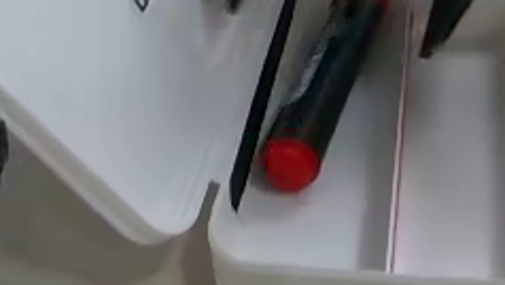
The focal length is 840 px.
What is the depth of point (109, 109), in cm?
22.3
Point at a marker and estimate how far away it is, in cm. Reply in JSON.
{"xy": [306, 120], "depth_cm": 25.2}
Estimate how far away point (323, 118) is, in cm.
25.5
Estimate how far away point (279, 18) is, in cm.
31.1
